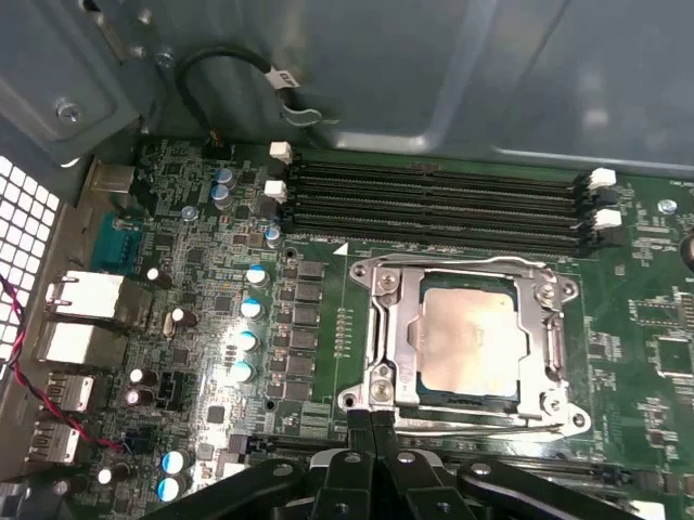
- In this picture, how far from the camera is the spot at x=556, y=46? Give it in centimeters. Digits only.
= 14.8
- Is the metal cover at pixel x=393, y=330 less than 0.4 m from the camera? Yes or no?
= yes
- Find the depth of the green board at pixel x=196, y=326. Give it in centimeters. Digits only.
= 18.5
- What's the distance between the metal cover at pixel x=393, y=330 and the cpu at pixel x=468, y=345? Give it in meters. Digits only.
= 0.031
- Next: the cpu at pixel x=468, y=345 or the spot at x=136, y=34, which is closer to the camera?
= spot at x=136, y=34
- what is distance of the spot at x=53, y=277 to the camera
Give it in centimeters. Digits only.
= 16.0
